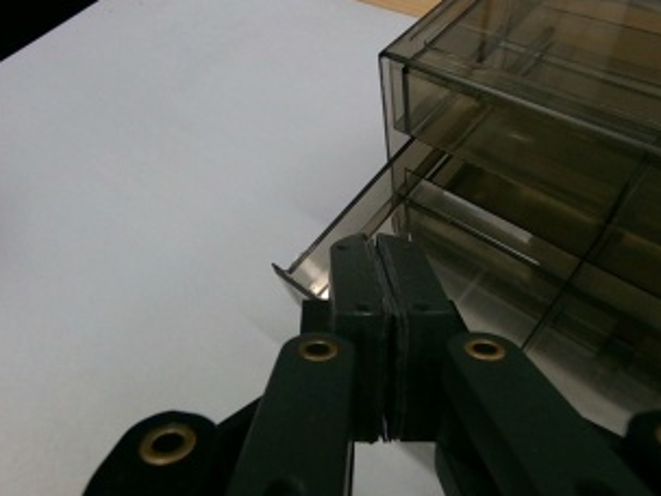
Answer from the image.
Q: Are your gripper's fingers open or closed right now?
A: They look closed.
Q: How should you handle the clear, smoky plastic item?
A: Push or pull it gently, since hard plastic like this can crack or scratch.
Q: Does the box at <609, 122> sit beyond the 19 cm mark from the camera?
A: No
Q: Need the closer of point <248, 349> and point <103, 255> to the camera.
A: I'd say point <248, 349>.
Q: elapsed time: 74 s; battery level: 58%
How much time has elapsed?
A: 74 seconds
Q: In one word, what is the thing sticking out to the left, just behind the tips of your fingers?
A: Drawer
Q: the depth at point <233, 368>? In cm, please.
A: Somewhere near 21.2 cm.
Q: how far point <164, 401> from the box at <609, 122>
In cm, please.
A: Around 19.7 cm.
